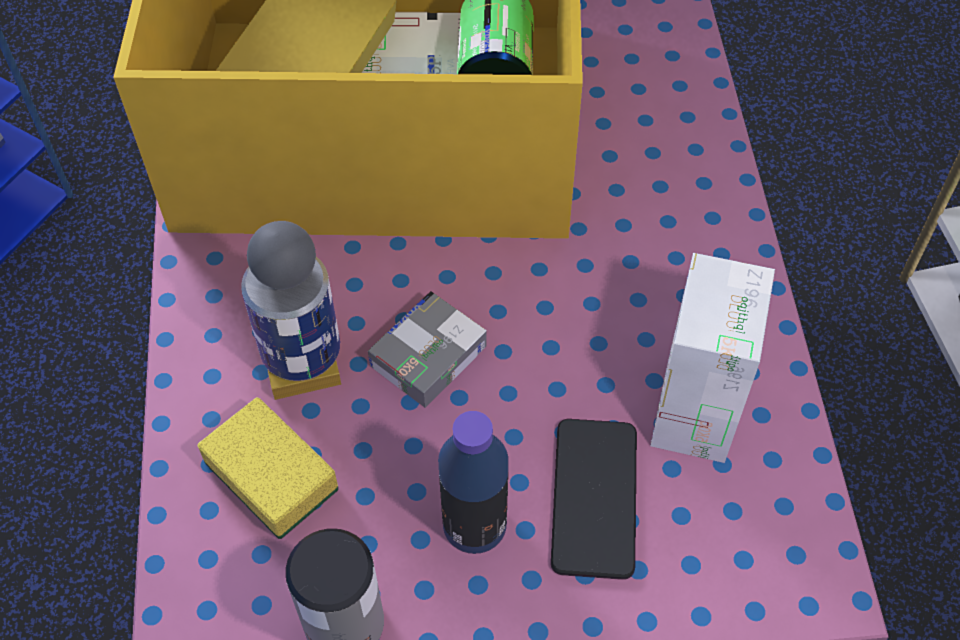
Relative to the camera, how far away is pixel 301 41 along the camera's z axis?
4.118 feet

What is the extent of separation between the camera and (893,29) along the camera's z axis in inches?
105.17

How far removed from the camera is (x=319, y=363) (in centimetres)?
112.7

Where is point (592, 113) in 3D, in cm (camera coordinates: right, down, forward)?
(12.0, -22.0, 134.5)

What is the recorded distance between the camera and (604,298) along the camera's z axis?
121.6cm

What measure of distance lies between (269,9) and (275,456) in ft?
1.53

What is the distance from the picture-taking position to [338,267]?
4.060ft

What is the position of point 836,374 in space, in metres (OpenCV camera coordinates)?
(0.625, 0.096, 2.212)

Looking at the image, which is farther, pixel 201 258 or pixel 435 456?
pixel 201 258

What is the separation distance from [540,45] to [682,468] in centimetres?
52.9

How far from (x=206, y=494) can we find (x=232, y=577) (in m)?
0.08

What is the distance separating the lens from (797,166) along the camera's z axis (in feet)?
8.10

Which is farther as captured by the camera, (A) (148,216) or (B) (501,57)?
(A) (148,216)

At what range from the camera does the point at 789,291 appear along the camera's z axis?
1.22 metres

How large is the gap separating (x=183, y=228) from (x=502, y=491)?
464mm

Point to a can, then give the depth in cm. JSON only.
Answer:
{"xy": [496, 38], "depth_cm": 120.8}

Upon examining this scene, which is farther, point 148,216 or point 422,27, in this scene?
point 148,216

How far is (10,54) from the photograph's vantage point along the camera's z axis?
211.8 cm
